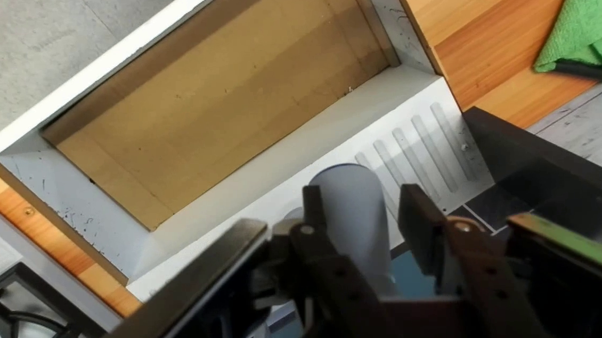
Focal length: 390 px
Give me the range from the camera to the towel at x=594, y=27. About 29.1 cm.
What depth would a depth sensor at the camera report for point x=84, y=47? About 77.1 cm.
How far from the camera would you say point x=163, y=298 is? About 9.3 cm.
